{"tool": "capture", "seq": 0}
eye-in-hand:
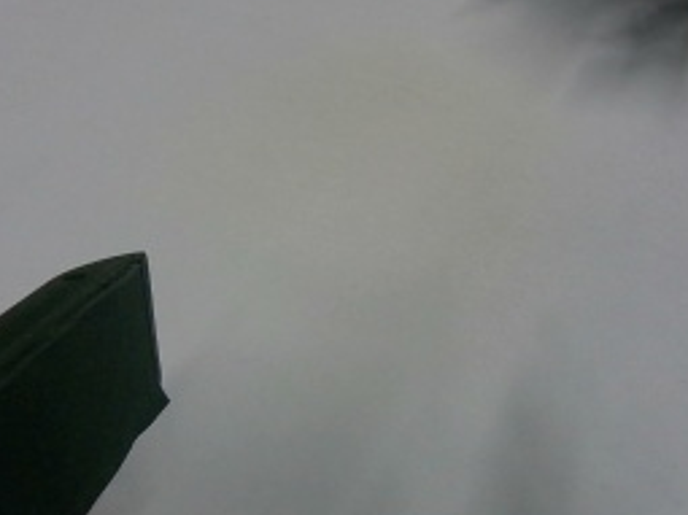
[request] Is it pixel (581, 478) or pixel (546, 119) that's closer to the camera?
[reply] pixel (581, 478)
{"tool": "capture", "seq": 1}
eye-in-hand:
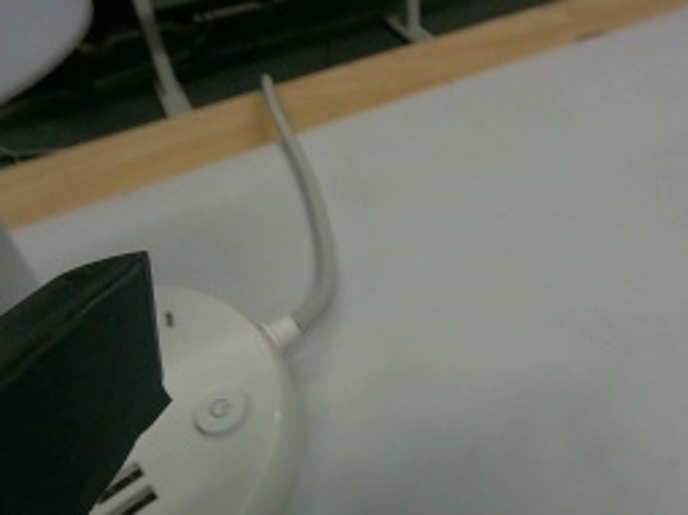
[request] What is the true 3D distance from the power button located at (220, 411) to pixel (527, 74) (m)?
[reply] 0.28 metres
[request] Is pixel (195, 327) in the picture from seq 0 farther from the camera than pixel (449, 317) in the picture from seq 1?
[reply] no
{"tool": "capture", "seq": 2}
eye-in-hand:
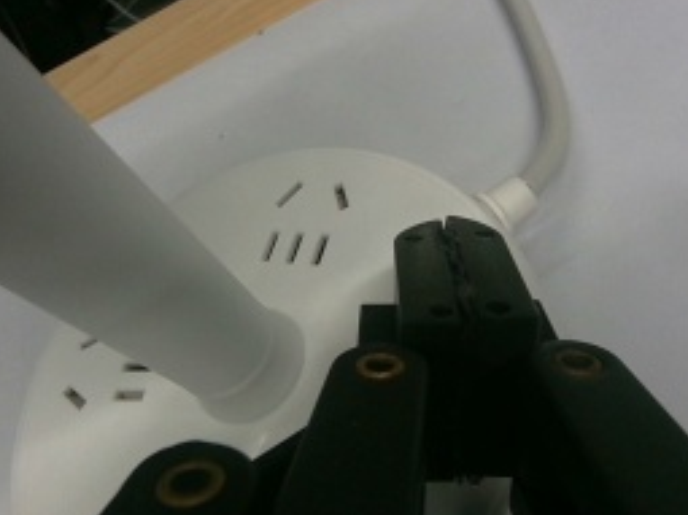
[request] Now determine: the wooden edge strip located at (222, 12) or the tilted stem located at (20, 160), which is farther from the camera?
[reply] the wooden edge strip
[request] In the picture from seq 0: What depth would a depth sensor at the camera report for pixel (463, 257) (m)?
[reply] 0.20 metres
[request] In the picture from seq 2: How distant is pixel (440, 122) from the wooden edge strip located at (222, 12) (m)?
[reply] 0.16 metres
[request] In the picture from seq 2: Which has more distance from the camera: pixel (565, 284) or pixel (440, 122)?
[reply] pixel (440, 122)
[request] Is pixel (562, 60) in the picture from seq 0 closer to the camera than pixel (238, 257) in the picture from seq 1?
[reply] no
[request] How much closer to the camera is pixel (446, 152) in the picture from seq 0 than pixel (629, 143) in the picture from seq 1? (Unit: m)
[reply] 0.05 metres
